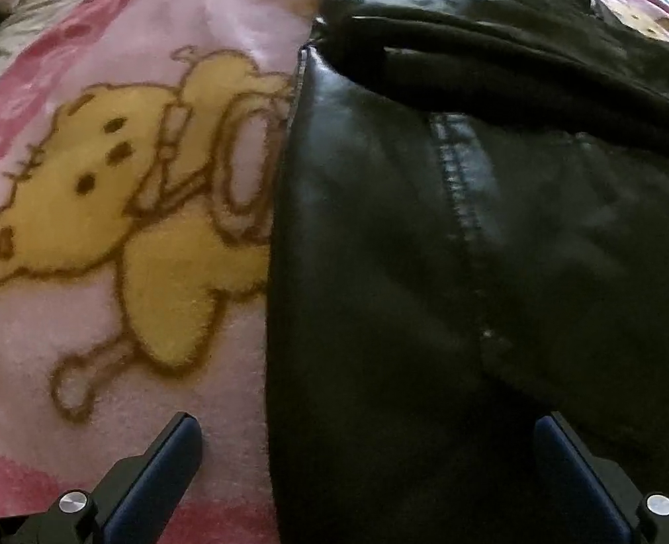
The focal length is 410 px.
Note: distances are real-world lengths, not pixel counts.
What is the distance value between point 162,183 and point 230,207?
34 mm

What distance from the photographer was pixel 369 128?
0.155m

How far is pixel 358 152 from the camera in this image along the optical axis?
0.146 m

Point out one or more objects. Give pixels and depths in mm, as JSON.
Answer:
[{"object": "black leather jacket", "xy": [497, 296], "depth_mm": 121}, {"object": "pink cartoon blanket", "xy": [34, 296], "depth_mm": 124}]

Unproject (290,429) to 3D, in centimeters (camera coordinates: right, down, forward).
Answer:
(-1.2, 4.0, 9.9)

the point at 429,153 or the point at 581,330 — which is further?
the point at 429,153

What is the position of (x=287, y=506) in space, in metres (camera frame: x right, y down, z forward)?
(-0.013, 0.061, 0.094)

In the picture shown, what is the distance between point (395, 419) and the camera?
0.101m

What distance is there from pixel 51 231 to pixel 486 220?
17.1 cm

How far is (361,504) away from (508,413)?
49mm

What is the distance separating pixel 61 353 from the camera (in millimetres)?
114

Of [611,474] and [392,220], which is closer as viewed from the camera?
[611,474]

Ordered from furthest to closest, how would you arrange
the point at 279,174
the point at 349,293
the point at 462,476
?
the point at 279,174 → the point at 349,293 → the point at 462,476

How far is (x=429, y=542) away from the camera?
87mm

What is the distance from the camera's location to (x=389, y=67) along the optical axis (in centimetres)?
17.5

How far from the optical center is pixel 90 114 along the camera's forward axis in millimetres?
188

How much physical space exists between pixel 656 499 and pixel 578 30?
12.09 inches

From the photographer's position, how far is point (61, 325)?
0.120 metres
